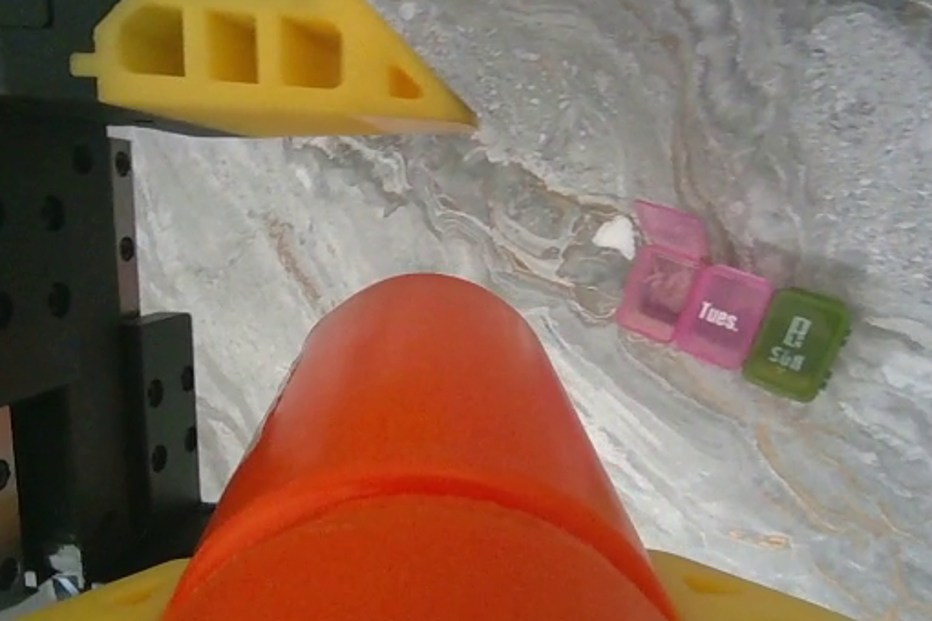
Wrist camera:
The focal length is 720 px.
Prompt: Determine the physical width of the pink lid seen at 724,315. (Unit: cm) Leave out the unit.
Response: 2.9

Prompt: How far back from the lens is the pink lid seen at 724,315, in cm? Leave out the unit.
Response: 29.4

